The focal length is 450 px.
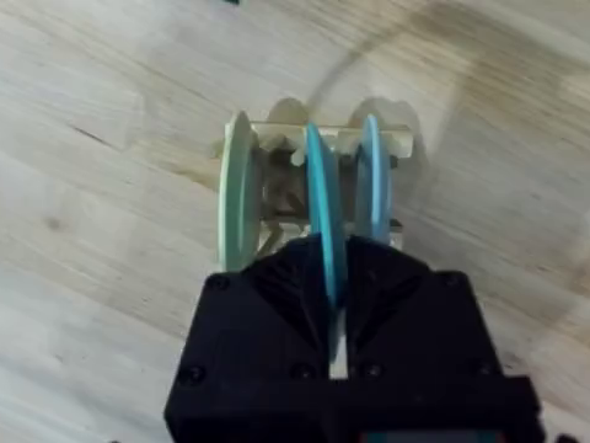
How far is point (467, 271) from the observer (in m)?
0.319

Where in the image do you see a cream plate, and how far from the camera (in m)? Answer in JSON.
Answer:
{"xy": [236, 191], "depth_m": 0.221}

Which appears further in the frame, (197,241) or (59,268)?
(59,268)

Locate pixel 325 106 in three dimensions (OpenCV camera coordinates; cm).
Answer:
(2.1, -7.9, 30.5)

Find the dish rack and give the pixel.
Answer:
(302, 140)

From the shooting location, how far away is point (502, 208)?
0.984 feet

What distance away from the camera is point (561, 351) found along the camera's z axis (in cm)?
32.2

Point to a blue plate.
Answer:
(373, 185)

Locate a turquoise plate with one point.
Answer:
(322, 211)

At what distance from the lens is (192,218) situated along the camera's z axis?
13.94 inches

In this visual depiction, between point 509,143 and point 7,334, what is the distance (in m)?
0.452

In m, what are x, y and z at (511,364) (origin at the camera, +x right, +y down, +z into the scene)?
(0.166, 0.110, 0.334)

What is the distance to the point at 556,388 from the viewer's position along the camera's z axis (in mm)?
332

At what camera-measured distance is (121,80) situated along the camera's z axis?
33.2 centimetres

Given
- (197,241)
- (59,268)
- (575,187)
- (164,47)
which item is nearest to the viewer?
(575,187)

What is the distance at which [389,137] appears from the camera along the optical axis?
289mm

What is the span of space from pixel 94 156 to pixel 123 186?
0.101 ft

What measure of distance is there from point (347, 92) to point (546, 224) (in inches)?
6.45

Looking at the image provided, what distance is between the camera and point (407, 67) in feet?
0.938

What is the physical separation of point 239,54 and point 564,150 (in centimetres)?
22.6

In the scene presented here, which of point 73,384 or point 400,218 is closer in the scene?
point 400,218
